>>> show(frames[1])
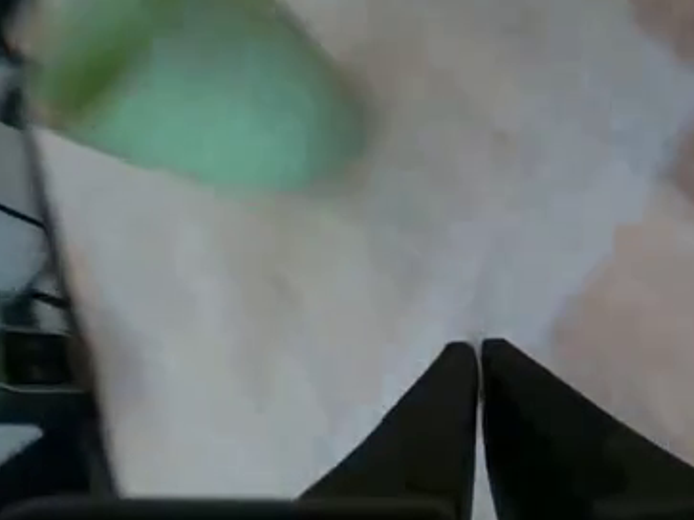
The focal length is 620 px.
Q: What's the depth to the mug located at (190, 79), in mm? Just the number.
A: 210
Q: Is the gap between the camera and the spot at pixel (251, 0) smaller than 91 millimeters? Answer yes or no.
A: No
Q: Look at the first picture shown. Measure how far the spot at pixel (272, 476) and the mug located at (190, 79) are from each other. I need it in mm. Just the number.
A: 162
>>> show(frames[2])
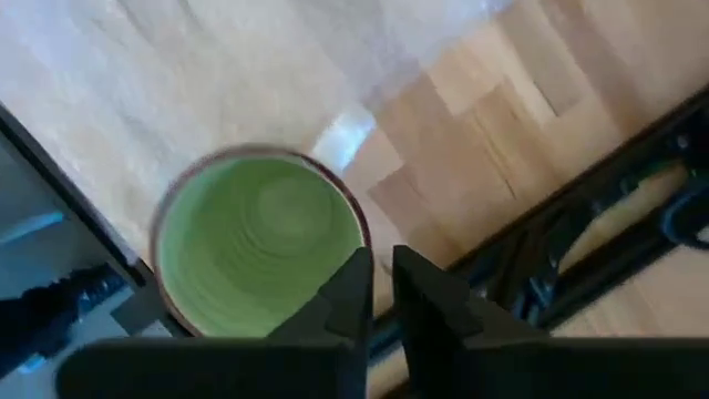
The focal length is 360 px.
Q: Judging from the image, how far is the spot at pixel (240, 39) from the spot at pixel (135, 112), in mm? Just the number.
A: 83
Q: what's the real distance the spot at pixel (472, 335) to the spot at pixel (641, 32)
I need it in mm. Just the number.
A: 282
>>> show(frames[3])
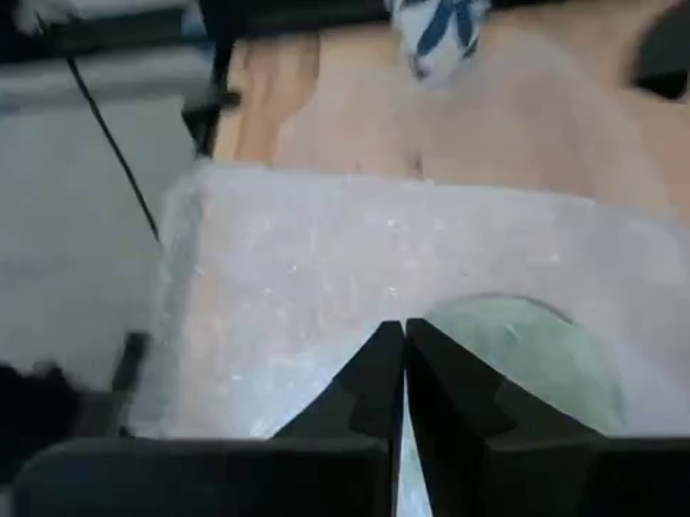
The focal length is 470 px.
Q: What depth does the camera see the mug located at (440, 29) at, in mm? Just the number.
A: 374
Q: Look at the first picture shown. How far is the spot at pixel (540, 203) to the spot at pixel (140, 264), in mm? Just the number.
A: 247
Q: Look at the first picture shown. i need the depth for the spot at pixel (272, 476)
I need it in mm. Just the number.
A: 267
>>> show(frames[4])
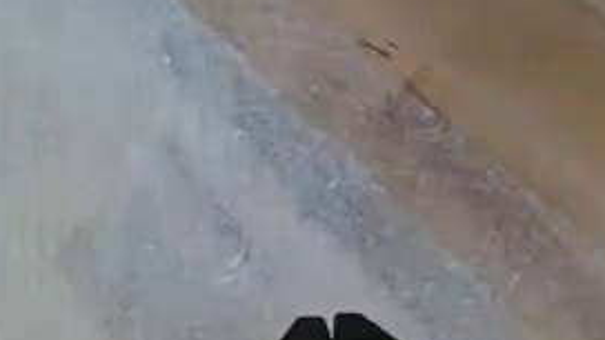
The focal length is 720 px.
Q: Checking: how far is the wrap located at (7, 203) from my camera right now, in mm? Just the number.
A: 331
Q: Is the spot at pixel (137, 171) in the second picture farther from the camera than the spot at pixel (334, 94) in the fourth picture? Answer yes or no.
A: No
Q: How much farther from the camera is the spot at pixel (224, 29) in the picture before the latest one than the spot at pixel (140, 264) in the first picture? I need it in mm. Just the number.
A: 142
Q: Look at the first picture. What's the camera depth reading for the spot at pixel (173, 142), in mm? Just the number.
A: 229
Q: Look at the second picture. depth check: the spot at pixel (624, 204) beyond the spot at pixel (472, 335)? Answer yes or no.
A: Yes
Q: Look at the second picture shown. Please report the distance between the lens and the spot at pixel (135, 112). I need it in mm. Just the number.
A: 232
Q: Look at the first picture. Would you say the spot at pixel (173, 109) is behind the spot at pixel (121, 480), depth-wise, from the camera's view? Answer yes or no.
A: No
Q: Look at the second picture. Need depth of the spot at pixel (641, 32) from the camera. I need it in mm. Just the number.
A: 237
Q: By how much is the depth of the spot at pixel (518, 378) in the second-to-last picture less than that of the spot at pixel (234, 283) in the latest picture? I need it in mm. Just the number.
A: 86
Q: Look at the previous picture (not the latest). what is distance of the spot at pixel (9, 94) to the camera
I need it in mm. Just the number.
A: 1945
